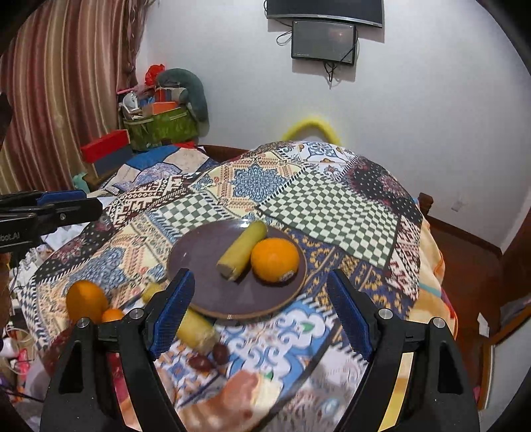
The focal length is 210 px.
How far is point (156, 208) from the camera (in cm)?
38.3
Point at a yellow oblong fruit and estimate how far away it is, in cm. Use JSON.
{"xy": [233, 261], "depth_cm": 25.1}
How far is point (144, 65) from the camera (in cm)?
137.2
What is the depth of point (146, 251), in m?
0.285
